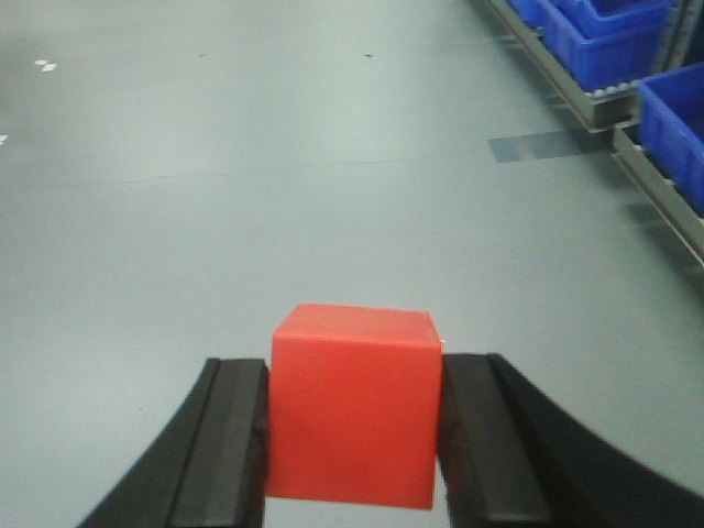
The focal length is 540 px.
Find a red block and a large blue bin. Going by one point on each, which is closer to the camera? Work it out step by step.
Red block: at (355, 384), depth ≈ 12.2 cm
Large blue bin: at (673, 94), depth ≈ 137.0 cm
Compare the depths: 12.2 < 137.0
Closer to the camera: red block
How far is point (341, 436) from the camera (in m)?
0.126
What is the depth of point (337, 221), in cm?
158.0
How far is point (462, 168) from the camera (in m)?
1.711
